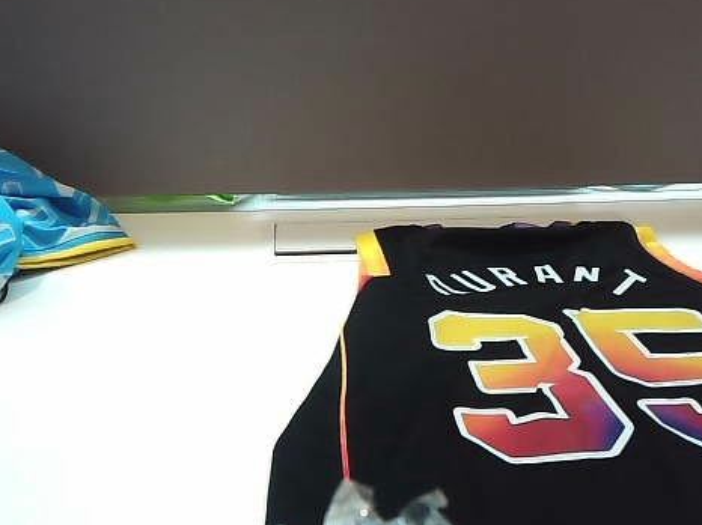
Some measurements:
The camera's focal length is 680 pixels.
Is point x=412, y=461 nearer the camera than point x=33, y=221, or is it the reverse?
point x=412, y=461
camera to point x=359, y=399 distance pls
approx. 442 millimetres
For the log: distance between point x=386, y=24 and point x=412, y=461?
approx. 481 millimetres
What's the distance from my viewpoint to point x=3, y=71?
approx. 739 millimetres
